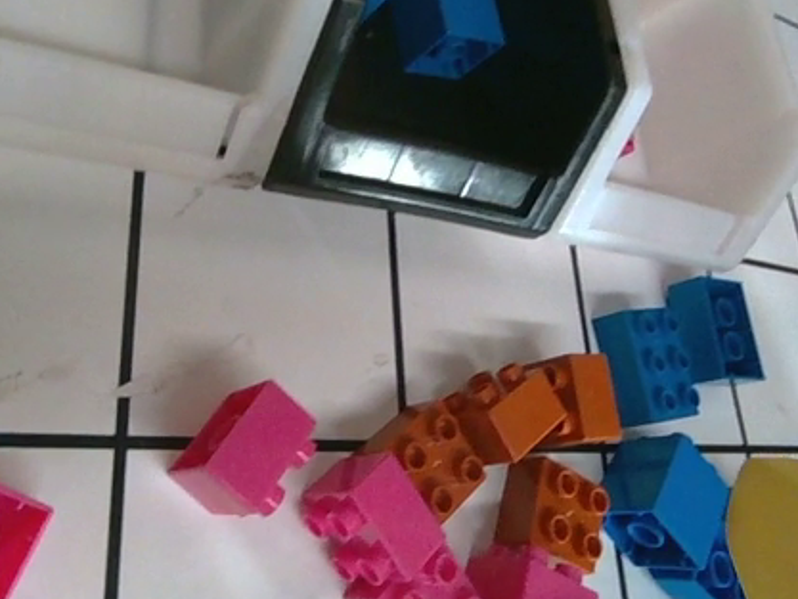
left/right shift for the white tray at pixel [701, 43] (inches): right by 6.9
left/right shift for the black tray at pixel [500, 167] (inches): right by 2.1
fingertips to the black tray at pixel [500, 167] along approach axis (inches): 7.3
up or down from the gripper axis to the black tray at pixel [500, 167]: down
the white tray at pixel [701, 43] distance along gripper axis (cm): 30.9
